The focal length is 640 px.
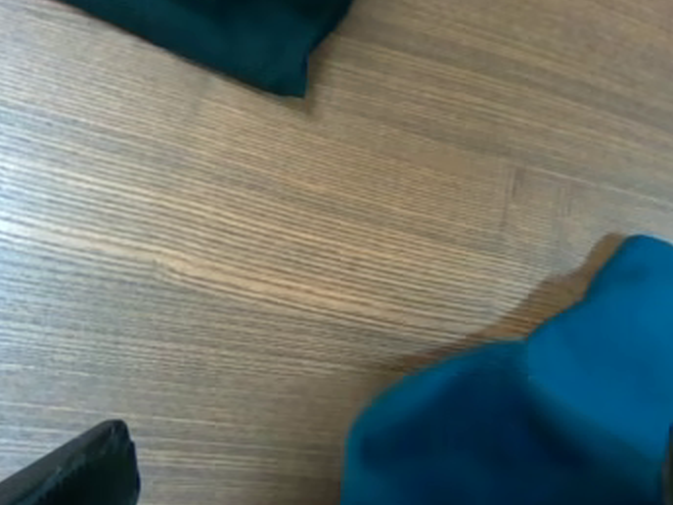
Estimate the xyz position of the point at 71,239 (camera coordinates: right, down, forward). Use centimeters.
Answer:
(-11.2, -0.6, 28.3)

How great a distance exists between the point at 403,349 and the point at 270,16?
0.17m

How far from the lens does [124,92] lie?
0.29 meters

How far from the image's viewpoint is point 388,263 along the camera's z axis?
0.32 meters

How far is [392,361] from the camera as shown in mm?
311

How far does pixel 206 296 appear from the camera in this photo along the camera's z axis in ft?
0.96

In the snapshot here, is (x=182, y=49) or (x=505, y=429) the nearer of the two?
(x=182, y=49)

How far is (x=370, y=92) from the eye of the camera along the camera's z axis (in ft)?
1.05

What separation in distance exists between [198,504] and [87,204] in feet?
0.45

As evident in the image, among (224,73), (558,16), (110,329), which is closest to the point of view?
(110,329)

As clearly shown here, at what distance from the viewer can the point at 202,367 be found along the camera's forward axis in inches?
11.45

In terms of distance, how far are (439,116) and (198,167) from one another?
0.12m

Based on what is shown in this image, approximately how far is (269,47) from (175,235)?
9.4 cm

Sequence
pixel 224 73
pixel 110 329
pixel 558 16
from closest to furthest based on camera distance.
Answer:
pixel 110 329
pixel 224 73
pixel 558 16

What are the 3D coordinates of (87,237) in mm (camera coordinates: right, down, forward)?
(-106, -7, 284)

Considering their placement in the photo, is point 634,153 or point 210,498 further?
point 634,153

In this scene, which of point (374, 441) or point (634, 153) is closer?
point (374, 441)

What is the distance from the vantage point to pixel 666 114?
0.36 metres

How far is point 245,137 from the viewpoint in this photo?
0.30 metres

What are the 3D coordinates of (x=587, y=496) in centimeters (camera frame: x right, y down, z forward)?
(12.9, 12.6, 31.8)

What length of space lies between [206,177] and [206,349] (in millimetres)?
78

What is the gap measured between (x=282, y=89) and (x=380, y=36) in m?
0.07

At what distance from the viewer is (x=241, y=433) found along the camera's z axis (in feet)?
0.96
